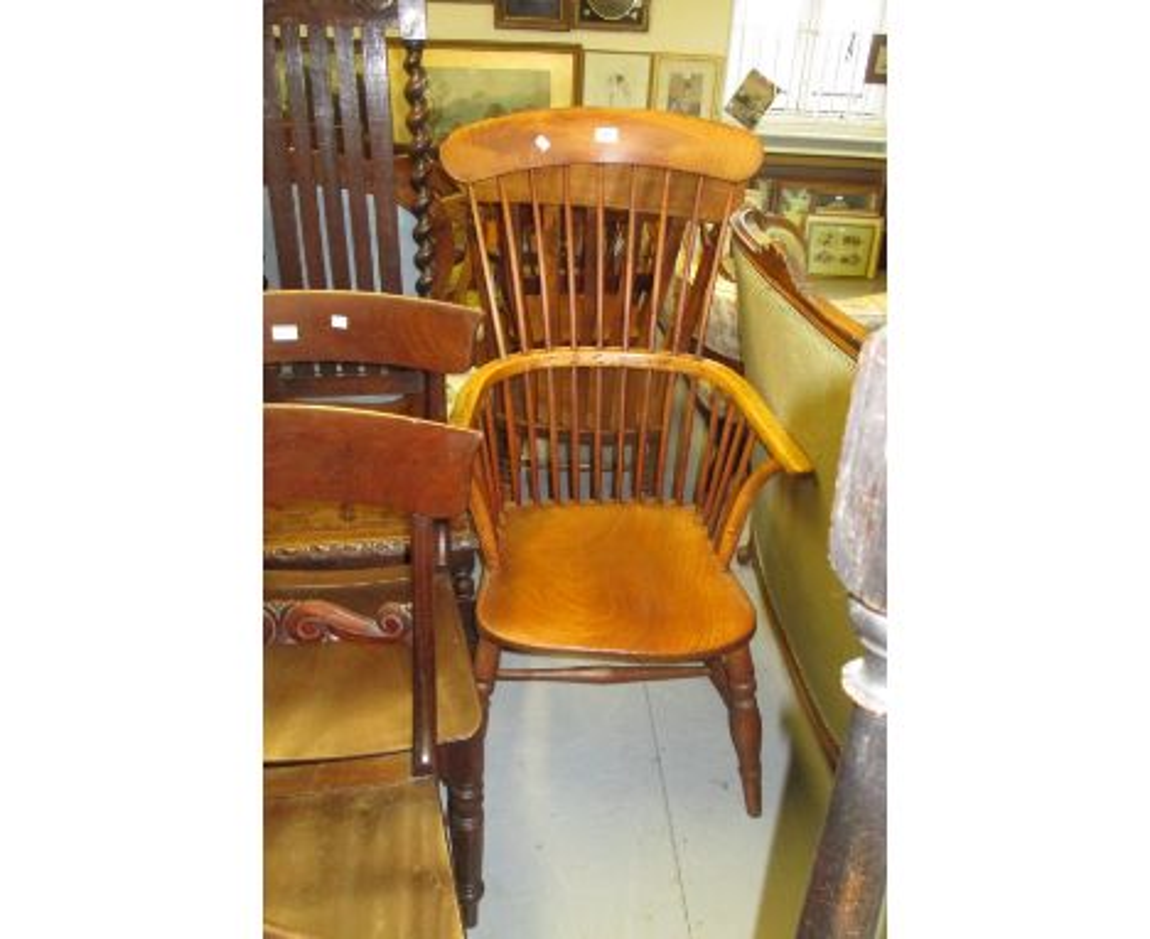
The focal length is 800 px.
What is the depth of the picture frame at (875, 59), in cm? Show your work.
Opposite edges: (876, 33), (875, 85)
Physical size ~ 29.7 cm
Apparent size = sqrt((876 - 875)**2 + (85 - 33)**2) = 52 px
Depth = focal length * physical size / apparent size = 800 * 29.7 / 52 = 456.9 cm
